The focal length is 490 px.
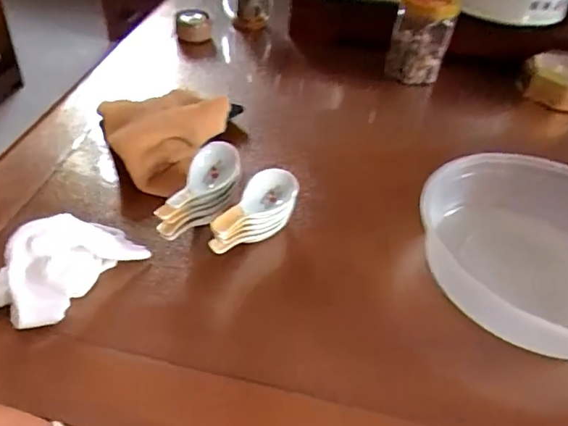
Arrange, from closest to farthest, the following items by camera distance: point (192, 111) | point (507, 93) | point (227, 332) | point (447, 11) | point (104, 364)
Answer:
point (104, 364) < point (227, 332) < point (192, 111) < point (447, 11) < point (507, 93)

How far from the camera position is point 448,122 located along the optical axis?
98.7 centimetres

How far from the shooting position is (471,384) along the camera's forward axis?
44.9cm

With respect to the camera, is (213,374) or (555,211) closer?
(213,374)

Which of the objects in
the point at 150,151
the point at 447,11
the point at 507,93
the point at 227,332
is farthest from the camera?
the point at 507,93

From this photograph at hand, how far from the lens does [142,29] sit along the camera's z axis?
930 mm

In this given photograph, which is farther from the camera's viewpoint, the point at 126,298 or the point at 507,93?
the point at 507,93

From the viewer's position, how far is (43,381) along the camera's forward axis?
1.237 ft

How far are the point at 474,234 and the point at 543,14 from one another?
537 mm

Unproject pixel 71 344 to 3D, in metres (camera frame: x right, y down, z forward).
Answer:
(-0.176, 0.109, 0.396)

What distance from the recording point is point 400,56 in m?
0.823

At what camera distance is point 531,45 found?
895mm

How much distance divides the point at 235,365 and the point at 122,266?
146mm

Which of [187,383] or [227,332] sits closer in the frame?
[187,383]

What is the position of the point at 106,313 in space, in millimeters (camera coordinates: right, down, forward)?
(-157, 89, 424)

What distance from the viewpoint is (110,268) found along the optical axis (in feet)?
1.483

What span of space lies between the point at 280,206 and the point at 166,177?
0.146 metres

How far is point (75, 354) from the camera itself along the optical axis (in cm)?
38.8

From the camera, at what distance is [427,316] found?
1.552 ft

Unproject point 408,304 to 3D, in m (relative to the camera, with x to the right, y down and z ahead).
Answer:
(0.118, 0.087, 0.476)

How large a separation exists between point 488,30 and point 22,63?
4.644ft

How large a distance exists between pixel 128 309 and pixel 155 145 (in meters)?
0.188

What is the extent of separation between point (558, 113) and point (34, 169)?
2.551 ft
